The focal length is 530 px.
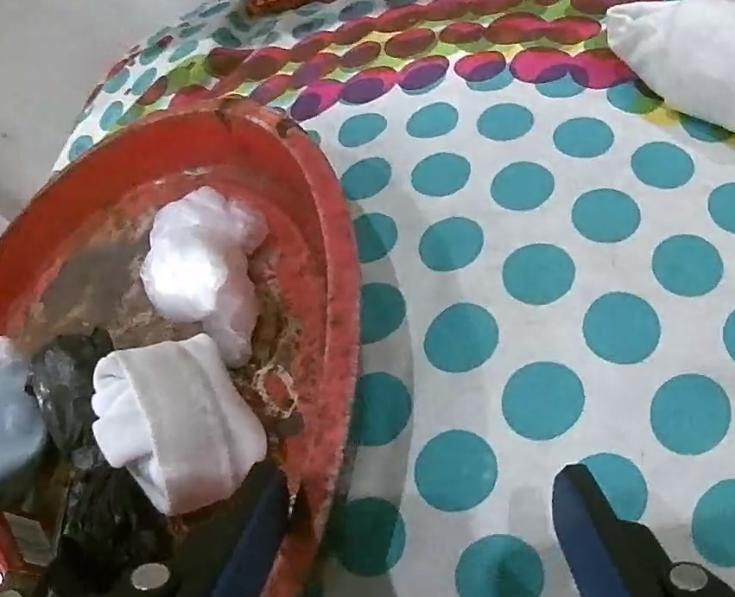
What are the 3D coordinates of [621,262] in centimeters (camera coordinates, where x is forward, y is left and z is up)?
(16.0, -8.3, 1.3)

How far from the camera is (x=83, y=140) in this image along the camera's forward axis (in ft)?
1.172

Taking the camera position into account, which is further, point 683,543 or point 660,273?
point 660,273

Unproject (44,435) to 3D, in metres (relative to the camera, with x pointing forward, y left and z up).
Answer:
(0.200, 0.146, -0.058)

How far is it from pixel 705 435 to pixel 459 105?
0.565 feet

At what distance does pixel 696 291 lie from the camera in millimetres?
144

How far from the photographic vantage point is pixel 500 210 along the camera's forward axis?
18.9 cm

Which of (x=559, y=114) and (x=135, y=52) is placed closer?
(x=559, y=114)

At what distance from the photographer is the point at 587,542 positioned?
8.5 centimetres

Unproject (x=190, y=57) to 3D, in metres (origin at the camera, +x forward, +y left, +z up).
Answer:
(0.335, 0.128, 0.171)

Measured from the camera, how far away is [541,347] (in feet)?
0.512

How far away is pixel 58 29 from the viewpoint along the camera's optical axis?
0.431m

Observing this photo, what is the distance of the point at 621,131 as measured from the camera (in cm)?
18.6

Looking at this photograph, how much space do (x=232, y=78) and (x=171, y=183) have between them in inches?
3.51

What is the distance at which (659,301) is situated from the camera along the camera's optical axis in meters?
0.147

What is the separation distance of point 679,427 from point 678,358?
2.2 centimetres

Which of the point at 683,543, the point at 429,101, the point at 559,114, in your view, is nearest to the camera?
the point at 683,543

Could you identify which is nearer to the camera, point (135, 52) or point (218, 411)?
point (218, 411)

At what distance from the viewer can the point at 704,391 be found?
128 mm

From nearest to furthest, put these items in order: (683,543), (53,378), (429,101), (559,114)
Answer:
(683,543)
(53,378)
(559,114)
(429,101)

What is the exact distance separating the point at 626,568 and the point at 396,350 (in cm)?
11.3

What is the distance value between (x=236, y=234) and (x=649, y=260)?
15.2 cm

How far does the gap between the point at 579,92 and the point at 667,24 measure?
0.055m
